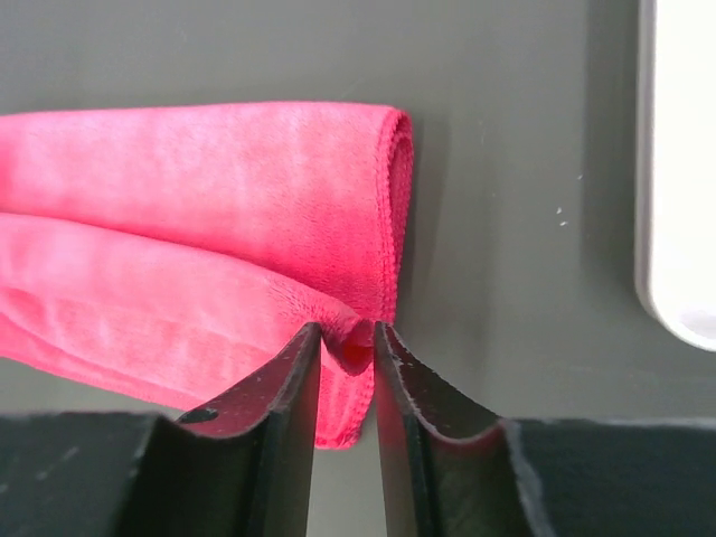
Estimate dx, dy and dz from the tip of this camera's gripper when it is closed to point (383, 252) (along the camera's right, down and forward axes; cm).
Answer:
(1.4, -2.8, 3.0)

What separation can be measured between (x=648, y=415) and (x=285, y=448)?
14.4 centimetres

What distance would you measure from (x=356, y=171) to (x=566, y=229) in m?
0.087

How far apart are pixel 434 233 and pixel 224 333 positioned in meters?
0.103

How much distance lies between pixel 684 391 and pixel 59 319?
1.019 ft

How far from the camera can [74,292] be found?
0.761ft

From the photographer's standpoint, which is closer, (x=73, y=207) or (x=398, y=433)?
(x=398, y=433)

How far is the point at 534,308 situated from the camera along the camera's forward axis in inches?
6.87

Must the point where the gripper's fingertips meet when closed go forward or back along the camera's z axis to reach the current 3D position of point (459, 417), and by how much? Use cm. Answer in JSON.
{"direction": "back", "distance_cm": 7.6}

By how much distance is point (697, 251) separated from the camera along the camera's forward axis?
0.129 m

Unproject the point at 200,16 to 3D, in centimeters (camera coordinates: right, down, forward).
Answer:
(-9.1, -14.9, 25.2)

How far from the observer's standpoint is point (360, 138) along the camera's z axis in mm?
178

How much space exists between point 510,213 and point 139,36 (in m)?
0.250

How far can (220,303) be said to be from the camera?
188 millimetres

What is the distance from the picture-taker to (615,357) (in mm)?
163

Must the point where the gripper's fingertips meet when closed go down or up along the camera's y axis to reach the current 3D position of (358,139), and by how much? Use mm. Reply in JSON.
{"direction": "up", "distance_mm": 74}

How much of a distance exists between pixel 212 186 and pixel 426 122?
106 millimetres

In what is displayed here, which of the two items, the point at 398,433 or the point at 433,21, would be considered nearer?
the point at 398,433

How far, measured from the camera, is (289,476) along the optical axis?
8.2cm

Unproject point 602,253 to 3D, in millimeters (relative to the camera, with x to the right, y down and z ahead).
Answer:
(94, -7, 167)

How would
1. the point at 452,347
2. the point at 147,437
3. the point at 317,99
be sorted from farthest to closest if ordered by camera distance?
the point at 317,99
the point at 452,347
the point at 147,437

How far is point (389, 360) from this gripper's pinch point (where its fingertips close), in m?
0.044

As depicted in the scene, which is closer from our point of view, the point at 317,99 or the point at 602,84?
the point at 602,84

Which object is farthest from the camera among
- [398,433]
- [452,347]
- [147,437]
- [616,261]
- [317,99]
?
[317,99]

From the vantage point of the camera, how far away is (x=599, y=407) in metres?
0.164

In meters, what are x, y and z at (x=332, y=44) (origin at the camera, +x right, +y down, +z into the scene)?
(-0.013, -0.114, 0.217)

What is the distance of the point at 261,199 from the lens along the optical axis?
0.200 metres
